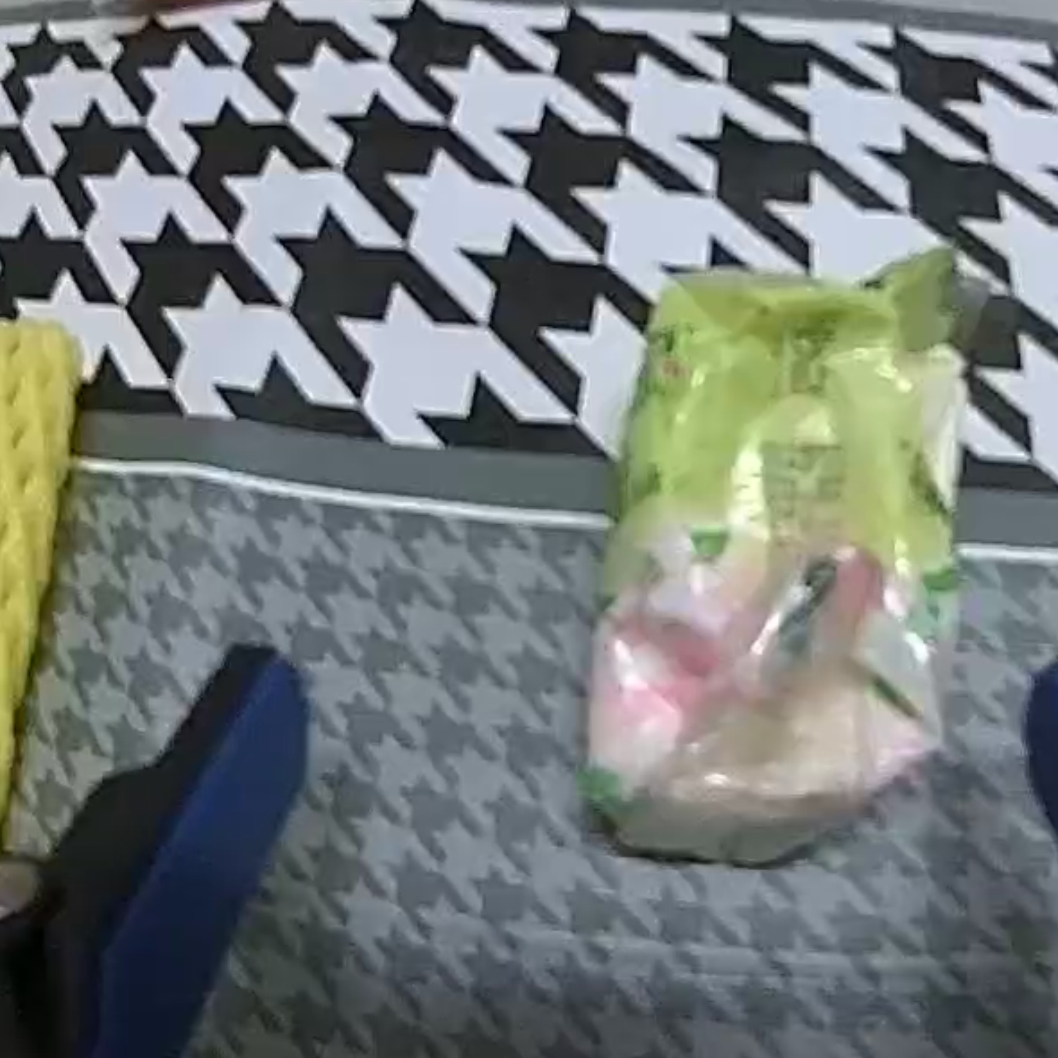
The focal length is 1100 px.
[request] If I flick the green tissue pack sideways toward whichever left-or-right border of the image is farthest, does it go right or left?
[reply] Left
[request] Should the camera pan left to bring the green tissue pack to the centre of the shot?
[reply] No
